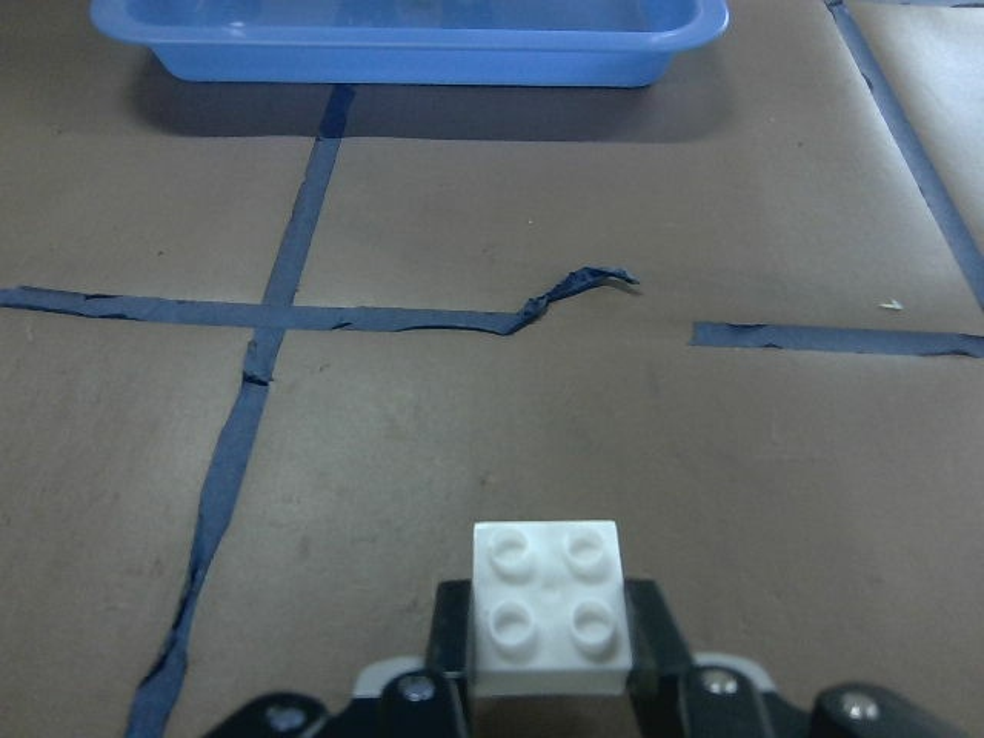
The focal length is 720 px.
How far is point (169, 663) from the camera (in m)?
0.17
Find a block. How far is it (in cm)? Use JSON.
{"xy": [551, 629], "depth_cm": 14.4}
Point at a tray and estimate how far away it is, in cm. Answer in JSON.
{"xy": [397, 42], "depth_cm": 27.4}
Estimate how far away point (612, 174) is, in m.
0.28
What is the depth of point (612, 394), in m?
0.22
